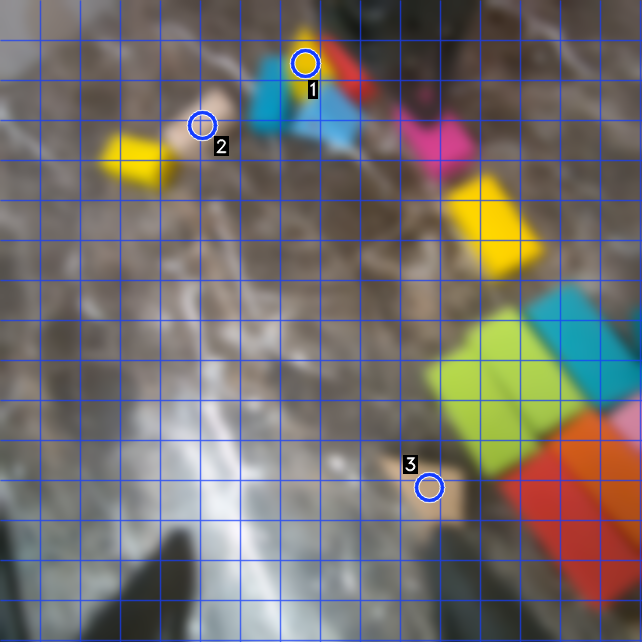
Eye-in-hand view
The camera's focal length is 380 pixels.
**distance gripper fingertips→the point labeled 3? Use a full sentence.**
The gap between the jaw tips and the point labeled 3 is about 10.3 centimeters.

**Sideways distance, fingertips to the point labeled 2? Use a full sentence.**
Measured sideways from the fingers, the position of the point labeled 2 is 9.2 centimeters left.

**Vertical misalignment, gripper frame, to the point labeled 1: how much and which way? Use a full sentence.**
The up/down move of the end effector in its own frame that lines it up with the point labeled 1 is 13.0 centimeters up.

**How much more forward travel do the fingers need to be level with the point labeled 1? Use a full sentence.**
Along where the gripper points, the separation between its tips and the point labeled 1 is 26.8 centimeters.

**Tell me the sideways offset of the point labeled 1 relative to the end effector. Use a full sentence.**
The horizontal offset in the image from the tool tip to the point labeled 1 is 0.9 centimeters left.

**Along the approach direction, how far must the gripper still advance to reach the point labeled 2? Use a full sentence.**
For the fingertips to be even with the point labeled 2, the arm must advance 27.7 centimeters.

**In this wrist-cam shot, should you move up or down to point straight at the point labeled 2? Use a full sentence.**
To point straight at the point labeled 2, the robot's hand shifts in its camera picture up.

